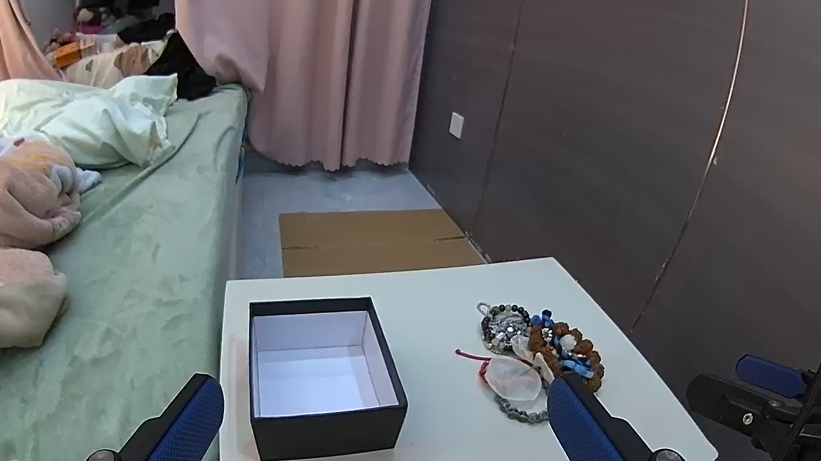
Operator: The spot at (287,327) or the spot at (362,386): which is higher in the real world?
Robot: the spot at (287,327)
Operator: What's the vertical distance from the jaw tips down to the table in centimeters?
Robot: 16.5 centimetres
